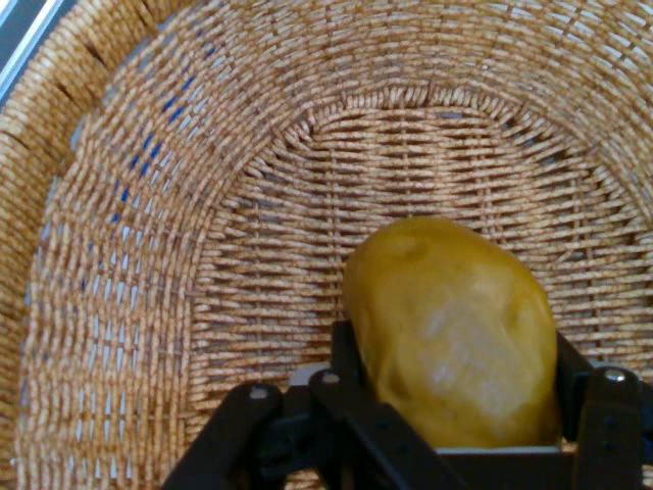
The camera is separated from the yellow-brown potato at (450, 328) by 14.7 cm.
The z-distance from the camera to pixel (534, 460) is 11.0 cm.
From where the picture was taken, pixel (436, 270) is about 15.6 cm away.
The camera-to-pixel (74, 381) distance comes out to 19.0 cm.
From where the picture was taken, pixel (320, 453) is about 13.1 cm away.
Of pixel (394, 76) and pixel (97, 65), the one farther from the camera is pixel (394, 76).
